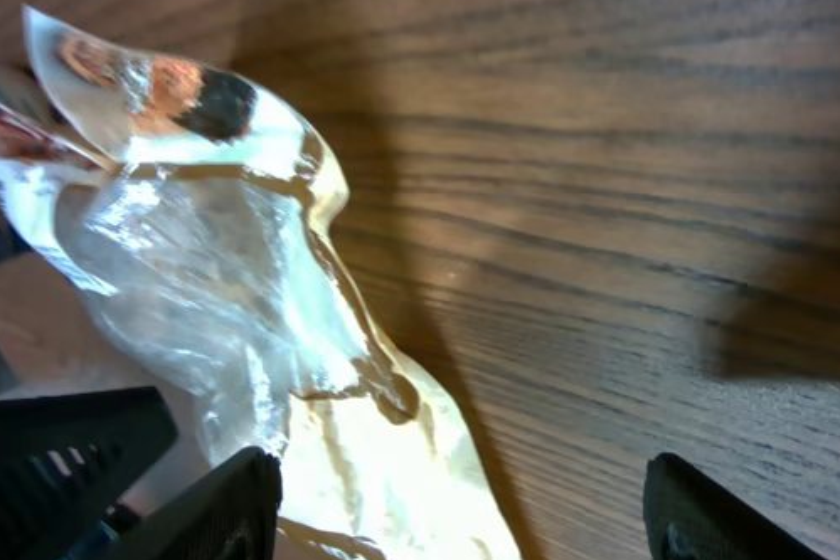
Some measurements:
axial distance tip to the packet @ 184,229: 46 mm
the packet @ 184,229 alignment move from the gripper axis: 66 mm to the left / 29 mm up
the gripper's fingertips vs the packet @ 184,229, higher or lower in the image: lower
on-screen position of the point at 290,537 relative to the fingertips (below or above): below
